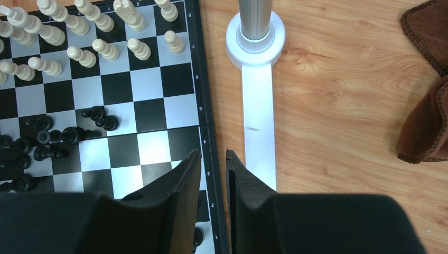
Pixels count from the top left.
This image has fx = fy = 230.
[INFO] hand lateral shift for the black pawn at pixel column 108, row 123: 0.10 meters left
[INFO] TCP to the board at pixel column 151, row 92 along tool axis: 0.09 meters
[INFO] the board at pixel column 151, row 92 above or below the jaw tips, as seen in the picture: above
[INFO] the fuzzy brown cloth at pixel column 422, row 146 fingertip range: 0.20 meters
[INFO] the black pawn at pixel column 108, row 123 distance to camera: 0.22 meters
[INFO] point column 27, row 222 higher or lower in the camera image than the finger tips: lower
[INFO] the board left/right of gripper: left
